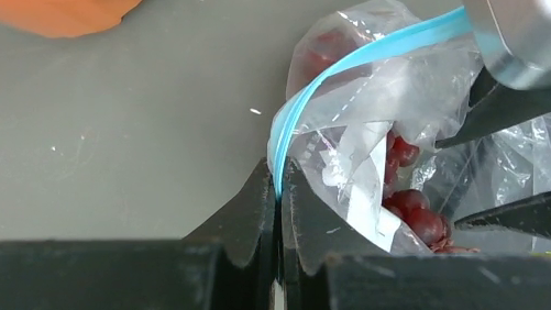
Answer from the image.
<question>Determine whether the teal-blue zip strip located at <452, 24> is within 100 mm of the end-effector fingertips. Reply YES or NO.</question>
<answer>YES.</answer>
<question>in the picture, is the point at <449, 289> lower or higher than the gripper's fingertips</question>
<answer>Lower.</answer>
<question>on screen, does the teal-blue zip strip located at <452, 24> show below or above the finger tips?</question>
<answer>Above.</answer>
